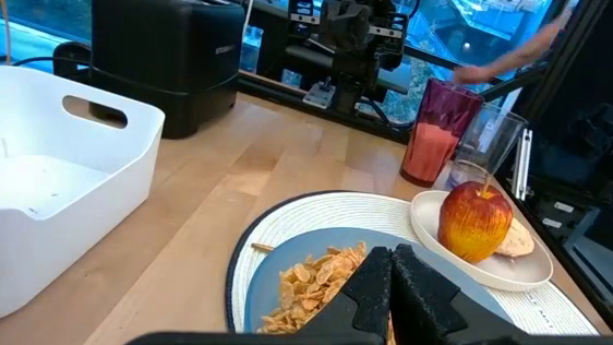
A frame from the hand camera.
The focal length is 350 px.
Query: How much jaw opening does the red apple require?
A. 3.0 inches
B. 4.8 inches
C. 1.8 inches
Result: A. 3.0 inches
